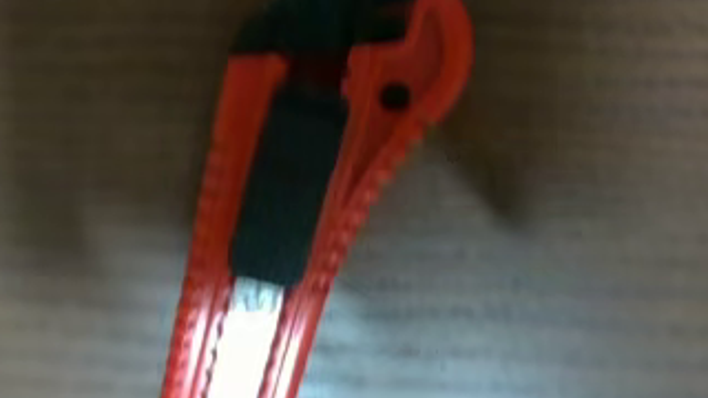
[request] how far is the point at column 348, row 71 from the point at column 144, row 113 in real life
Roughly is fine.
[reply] 4 centimetres
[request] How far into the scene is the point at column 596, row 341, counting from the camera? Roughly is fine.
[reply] 14 centimetres
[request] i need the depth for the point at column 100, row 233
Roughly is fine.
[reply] 13 centimetres
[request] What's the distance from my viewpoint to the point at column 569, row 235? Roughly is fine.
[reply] 13 centimetres
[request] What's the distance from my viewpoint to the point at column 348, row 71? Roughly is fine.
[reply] 11 centimetres
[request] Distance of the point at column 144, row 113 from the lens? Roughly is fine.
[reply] 13 centimetres
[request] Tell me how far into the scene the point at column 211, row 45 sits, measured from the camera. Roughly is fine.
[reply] 12 centimetres
